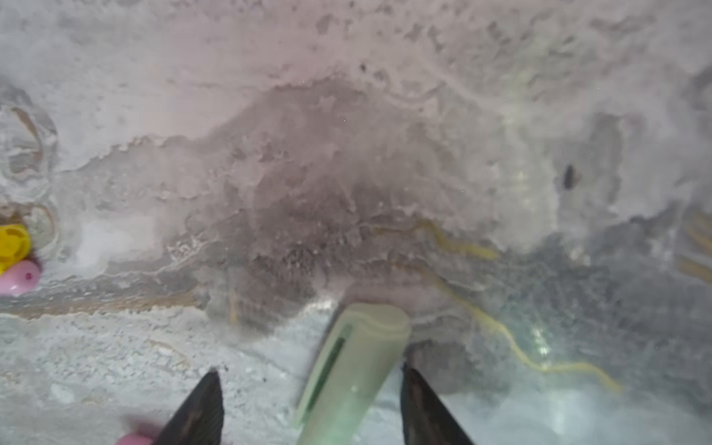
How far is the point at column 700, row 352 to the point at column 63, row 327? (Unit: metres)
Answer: 0.183 metres
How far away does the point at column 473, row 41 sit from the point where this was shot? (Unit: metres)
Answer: 0.067 metres
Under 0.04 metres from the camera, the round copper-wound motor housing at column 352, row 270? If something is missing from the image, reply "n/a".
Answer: n/a
